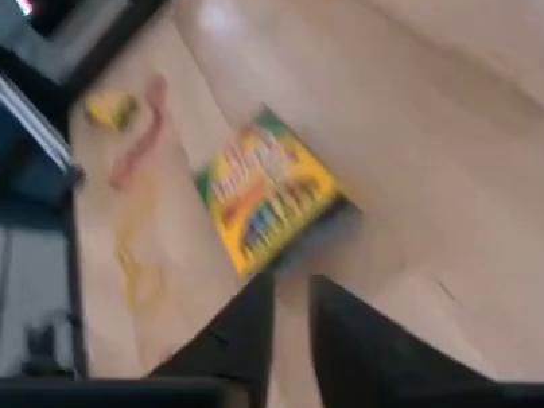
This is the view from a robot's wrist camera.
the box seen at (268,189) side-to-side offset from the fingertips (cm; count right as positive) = -0.3
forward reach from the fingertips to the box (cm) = 15.1
